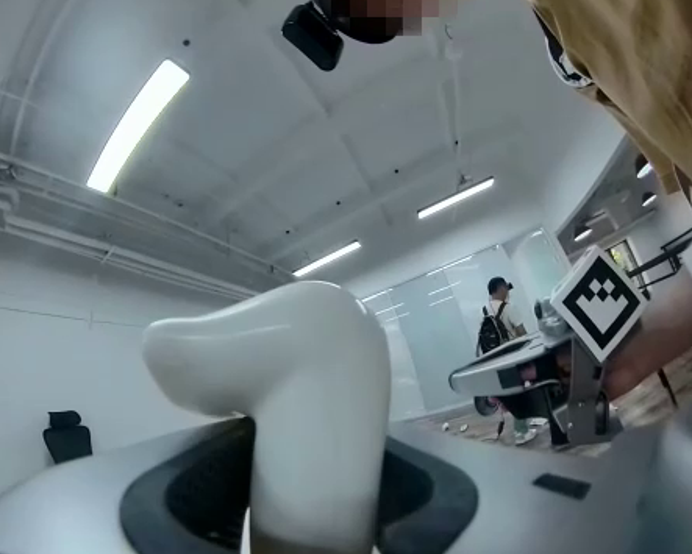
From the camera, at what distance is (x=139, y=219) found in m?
2.177

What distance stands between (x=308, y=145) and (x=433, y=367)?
3.988 m

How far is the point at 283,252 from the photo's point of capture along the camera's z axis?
4.355m

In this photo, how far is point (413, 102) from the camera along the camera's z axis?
2792mm

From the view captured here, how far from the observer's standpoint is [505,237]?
13.353 ft

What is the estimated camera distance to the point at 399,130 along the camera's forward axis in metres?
3.130

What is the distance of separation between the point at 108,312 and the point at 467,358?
17.375 feet

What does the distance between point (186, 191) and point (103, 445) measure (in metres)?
3.251

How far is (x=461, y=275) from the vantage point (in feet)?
13.772

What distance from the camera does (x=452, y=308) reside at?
13.481 ft

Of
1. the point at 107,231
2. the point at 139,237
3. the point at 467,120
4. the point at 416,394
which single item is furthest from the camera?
the point at 416,394

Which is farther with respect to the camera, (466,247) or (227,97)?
(466,247)

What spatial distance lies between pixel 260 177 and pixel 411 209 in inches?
114.52

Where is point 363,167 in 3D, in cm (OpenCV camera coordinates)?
(29.8, -167.0, 353.7)

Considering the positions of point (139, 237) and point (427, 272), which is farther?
point (427, 272)

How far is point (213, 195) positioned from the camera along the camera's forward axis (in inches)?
116.69

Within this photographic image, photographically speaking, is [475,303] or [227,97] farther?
[475,303]

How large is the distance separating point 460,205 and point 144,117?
16.058ft

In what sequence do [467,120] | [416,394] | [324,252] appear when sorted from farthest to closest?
[324,252] → [416,394] → [467,120]

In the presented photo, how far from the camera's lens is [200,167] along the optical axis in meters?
2.519

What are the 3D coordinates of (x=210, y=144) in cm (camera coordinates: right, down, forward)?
(-151.9, -163.6, 233.4)

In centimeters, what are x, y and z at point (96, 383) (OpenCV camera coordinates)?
(-247.5, 102.6, 138.3)

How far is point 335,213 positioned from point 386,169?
3.663ft
